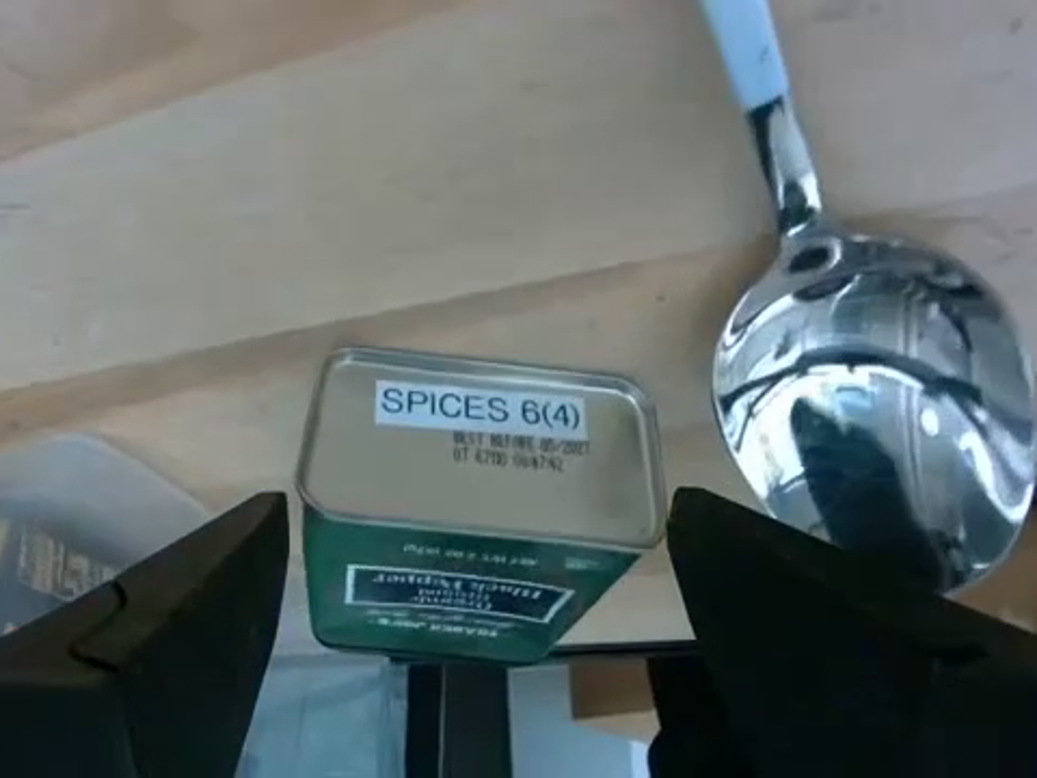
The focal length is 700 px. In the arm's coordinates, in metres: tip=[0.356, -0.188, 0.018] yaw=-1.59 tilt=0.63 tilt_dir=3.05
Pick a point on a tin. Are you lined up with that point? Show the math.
Tin: at (480, 502)
Where the gripper would land if lowered vertically: (481, 498)
Offset right in the picture ≈ 0.000 m
Offset up in the picture ≈ 0.000 m
Picture right, in the arm's axes = (cos(yaw), sin(yaw)) = (cos(-1.59), sin(-1.59)) = (-0.019, -1.000)
Picture up, in the arm's axes = (-sin(yaw), cos(yaw)) = (1.000, -0.019)
Move = offset right × picture right + offset up × picture up = 0.000 × (-0.019, -1.000) + 0.000 × (1.000, -0.019) = (0.000, 0.000) m
New position = tip + move = (0.356, -0.188) + (0.000, 0.000) = (0.356, -0.188) m
Length of the move = √(0.000² + 0.000²) = 0.000 m
Lined up (within 0.02 m)? 0.000 < 0.02, so yes
